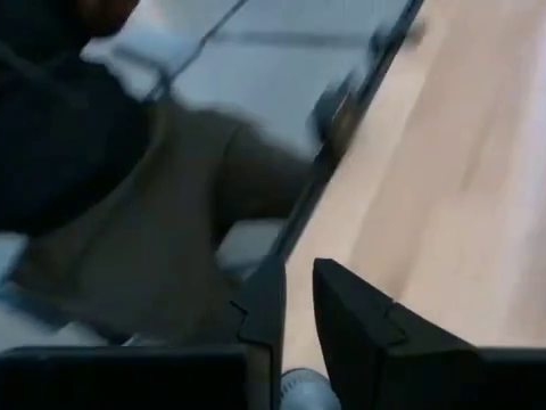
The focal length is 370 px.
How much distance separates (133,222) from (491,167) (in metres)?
0.49

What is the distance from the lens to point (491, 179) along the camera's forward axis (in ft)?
1.01

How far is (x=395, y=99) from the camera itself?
0.39m

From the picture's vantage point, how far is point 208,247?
1.788 ft

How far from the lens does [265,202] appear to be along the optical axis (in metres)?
0.61

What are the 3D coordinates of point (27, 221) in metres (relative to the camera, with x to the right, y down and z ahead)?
(-0.356, 0.024, 0.520)

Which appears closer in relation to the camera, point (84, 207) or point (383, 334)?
point (383, 334)

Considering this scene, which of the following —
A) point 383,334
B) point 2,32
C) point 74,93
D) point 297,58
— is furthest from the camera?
point 297,58

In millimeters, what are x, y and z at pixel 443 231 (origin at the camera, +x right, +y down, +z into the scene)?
(132, 21, 290)

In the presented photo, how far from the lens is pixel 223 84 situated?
1.97m

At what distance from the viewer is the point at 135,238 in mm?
565

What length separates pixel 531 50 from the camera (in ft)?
1.27

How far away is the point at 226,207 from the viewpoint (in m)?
0.62

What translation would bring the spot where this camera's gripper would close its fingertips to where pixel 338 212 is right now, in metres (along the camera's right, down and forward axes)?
(0.050, -0.013, 0.216)

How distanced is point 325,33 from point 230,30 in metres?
0.66

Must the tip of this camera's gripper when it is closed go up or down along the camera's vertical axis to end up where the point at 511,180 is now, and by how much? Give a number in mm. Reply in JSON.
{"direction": "up", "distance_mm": 39}

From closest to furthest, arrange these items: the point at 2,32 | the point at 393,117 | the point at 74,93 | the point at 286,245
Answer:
the point at 286,245
the point at 393,117
the point at 2,32
the point at 74,93

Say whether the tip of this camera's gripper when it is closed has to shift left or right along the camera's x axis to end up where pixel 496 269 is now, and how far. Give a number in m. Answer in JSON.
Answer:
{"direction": "right", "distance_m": 0.150}

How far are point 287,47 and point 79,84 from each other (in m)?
1.68

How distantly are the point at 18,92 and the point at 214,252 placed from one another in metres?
0.34

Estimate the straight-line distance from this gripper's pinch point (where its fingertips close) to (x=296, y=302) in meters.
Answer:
0.18

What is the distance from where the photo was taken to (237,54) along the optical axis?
2125mm

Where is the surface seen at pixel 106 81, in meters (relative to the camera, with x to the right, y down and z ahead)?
(-0.271, -0.200, 0.588)

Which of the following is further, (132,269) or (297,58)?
(297,58)

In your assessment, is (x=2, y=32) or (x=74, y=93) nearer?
(x=2, y=32)

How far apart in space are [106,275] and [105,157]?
0.18 meters
